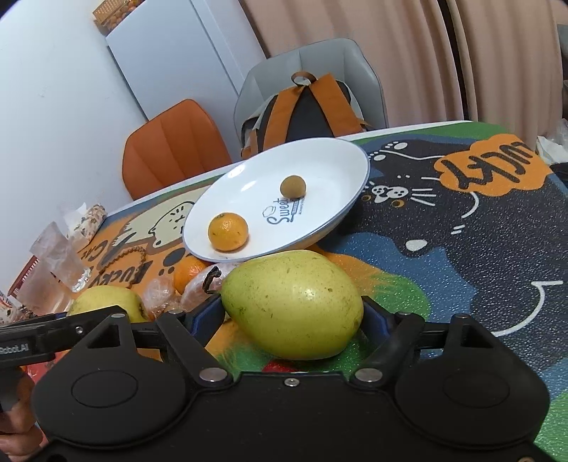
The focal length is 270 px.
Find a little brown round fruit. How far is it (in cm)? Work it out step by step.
Location: (293, 188)
Opposite edges: (280, 187), (305, 187)
Size in pixels = 305 - 280 = 25 px
Physical size ~ 2.8 cm
Distance = focal length * physical size / size in pixels = 270 * 2.8 / 25 = 30.2 cm
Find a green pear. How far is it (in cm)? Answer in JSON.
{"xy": [294, 302], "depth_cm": 11.0}
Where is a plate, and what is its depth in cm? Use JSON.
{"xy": [334, 169], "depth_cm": 28.7}
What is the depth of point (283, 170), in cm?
33.1
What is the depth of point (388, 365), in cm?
6.1
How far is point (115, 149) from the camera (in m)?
0.92
